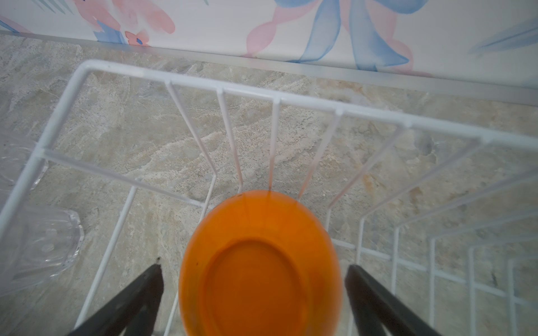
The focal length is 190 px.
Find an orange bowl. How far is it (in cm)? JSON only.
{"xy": [260, 281], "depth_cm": 9.6}
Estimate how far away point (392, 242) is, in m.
0.16
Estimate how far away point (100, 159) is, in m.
0.21
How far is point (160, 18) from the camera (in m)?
0.23
